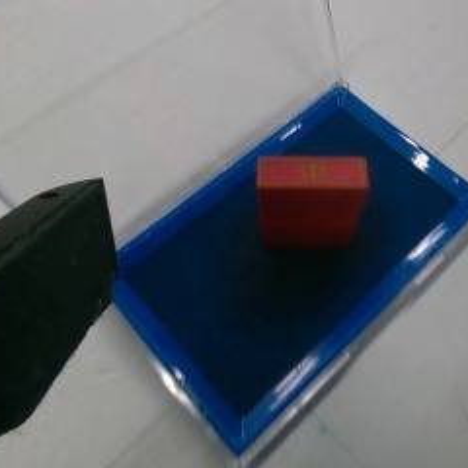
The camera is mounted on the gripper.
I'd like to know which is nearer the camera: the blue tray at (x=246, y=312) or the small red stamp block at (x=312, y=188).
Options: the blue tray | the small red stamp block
the small red stamp block
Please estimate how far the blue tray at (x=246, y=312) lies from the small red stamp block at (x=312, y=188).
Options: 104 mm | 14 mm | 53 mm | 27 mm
53 mm
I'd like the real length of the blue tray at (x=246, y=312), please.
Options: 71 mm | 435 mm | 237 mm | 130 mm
130 mm
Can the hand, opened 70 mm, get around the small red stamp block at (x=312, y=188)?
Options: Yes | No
Yes
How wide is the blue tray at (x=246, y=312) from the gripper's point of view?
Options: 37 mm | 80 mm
80 mm
